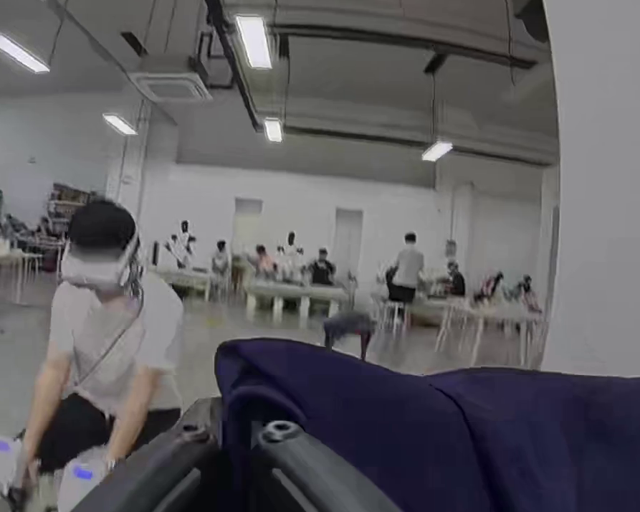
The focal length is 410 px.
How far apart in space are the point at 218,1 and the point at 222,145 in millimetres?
4728

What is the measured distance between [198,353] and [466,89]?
8.334 meters

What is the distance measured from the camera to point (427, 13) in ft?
19.457

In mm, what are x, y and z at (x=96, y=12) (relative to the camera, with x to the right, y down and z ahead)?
(-4019, -4632, 5934)

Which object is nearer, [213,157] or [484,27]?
[484,27]

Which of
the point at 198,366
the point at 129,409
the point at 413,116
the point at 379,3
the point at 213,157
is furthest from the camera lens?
the point at 413,116

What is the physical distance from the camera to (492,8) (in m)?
5.535

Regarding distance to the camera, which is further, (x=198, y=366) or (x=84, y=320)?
(x=198, y=366)

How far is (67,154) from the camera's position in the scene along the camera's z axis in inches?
334.28

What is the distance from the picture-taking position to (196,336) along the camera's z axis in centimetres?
483.1

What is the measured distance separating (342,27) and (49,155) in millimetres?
8164

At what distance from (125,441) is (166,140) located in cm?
812.8

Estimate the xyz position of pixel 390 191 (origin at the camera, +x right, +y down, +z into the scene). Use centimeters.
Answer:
(154.8, -135.8, 868.7)

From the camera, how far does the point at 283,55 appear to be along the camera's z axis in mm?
8089

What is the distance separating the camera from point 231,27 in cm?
426.2

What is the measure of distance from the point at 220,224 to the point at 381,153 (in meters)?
3.788

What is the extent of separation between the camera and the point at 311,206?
332.38 inches

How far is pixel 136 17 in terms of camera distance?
6.297 meters

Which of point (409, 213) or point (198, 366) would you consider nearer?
point (198, 366)

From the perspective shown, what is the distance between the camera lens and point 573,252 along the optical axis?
1344 mm

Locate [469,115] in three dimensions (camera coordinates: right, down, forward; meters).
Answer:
(4.115, -3.641, 10.166)

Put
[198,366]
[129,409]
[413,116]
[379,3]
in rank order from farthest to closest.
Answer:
[413,116] → [379,3] → [198,366] → [129,409]

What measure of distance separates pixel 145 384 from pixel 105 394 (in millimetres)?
157
